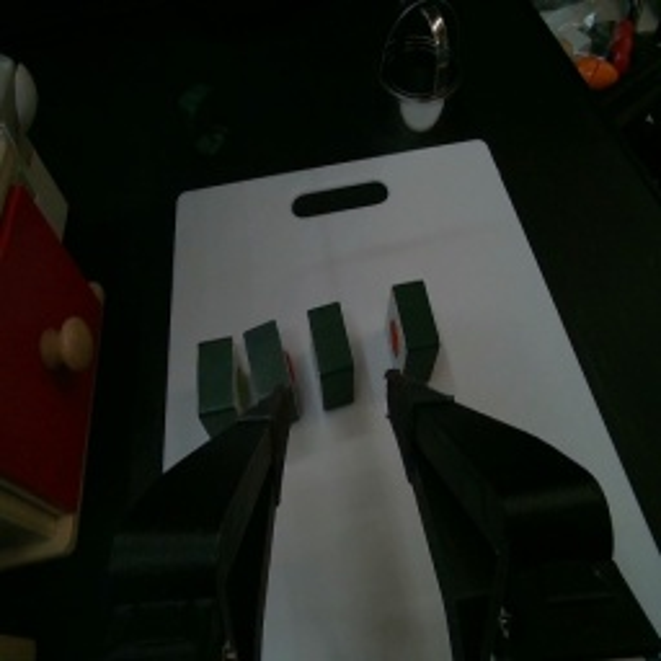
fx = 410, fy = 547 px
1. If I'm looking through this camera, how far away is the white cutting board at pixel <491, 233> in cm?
30
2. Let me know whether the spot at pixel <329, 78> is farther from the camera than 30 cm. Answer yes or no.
yes
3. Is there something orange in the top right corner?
Yes, there is a rounded orange thing in the top right corner.
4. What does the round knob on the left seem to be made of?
Wood
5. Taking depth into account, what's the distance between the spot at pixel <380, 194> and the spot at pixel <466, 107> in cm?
11
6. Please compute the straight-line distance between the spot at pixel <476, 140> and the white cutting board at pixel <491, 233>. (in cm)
8
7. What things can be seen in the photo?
Cutting board, four green blocks, red panel with a round knob, shiny metal object, black gripper
